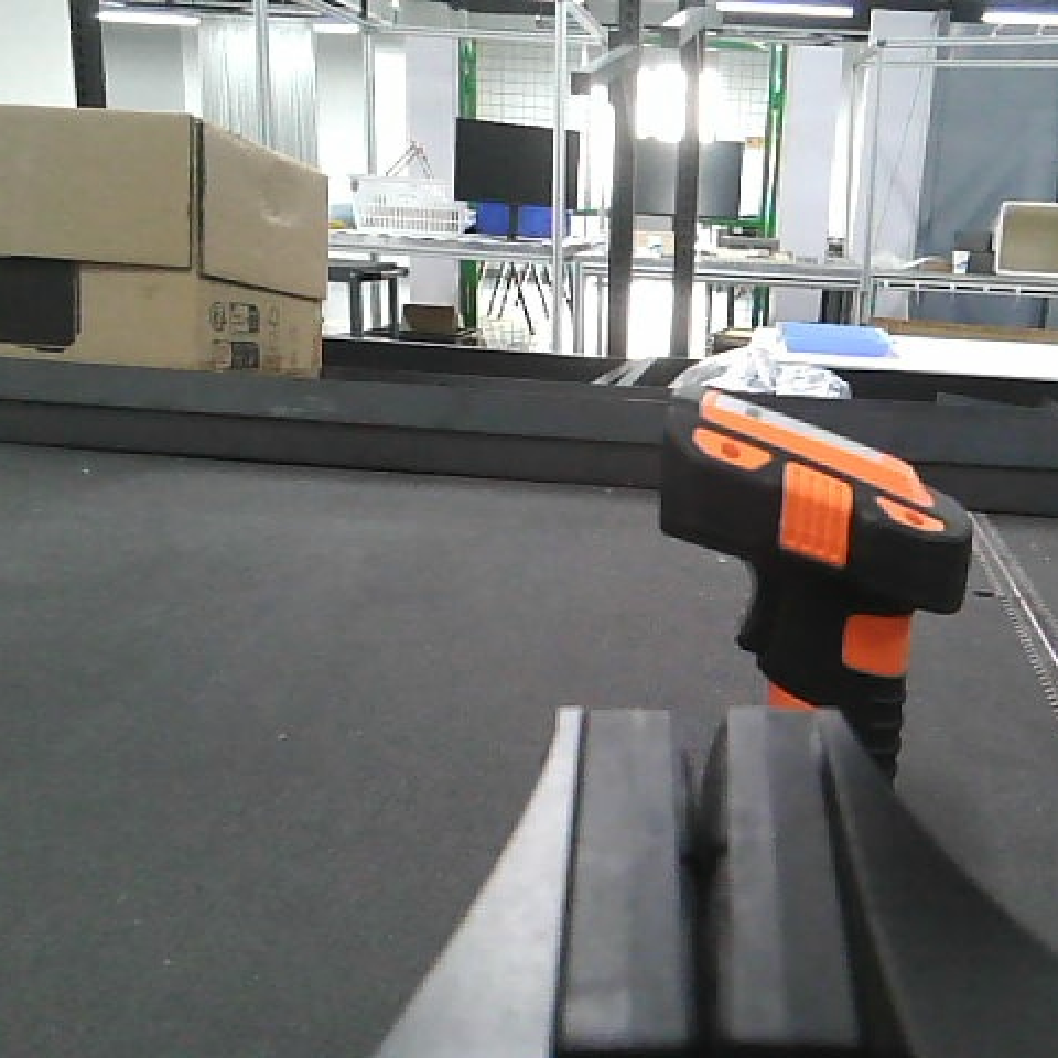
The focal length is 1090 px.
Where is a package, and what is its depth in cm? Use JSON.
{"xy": [157, 241], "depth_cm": 95.5}
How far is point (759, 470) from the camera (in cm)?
31.5
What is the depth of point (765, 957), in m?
0.081
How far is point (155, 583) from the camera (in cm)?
67.6
